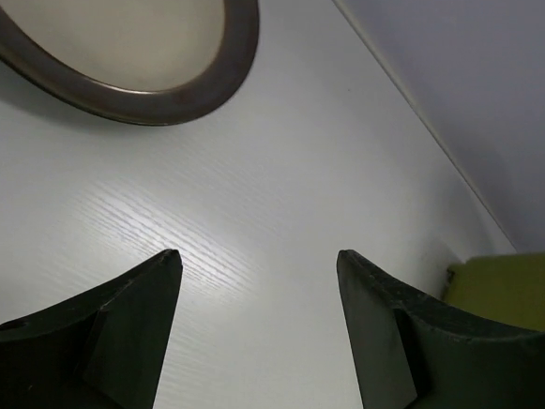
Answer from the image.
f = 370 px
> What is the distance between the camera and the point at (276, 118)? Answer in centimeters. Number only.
35.9
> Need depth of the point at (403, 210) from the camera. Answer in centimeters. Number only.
48.9
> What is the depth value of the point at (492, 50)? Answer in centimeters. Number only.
45.6
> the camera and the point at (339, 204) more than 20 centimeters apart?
yes
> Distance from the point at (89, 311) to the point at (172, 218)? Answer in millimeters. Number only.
195
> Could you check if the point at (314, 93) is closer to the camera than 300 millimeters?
no
